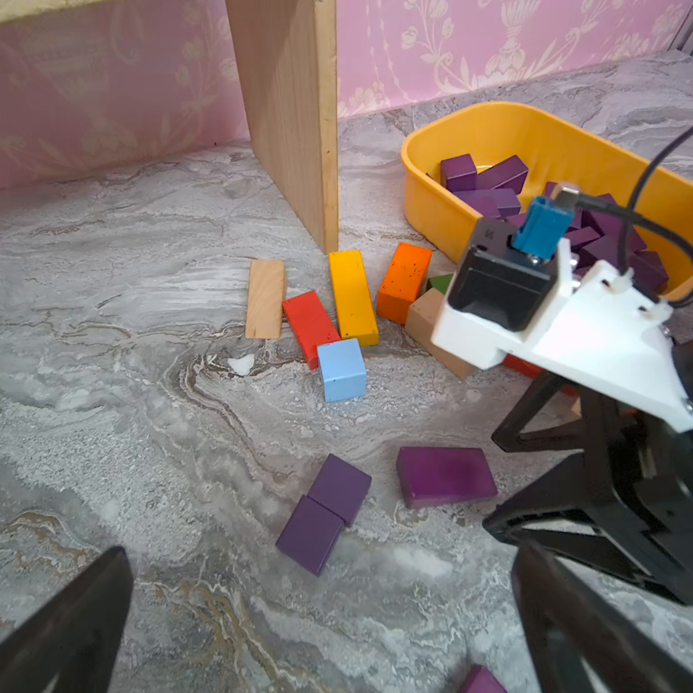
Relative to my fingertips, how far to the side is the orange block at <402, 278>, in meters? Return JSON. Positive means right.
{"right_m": 0.064}
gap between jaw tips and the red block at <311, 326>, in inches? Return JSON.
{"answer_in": 8.7}
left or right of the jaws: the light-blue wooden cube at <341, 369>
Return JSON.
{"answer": "right"}
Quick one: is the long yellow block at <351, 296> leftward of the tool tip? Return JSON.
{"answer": false}
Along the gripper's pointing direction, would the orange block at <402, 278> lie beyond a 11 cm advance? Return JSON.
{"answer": true}
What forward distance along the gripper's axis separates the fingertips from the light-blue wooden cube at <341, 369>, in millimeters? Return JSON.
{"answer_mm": 168}
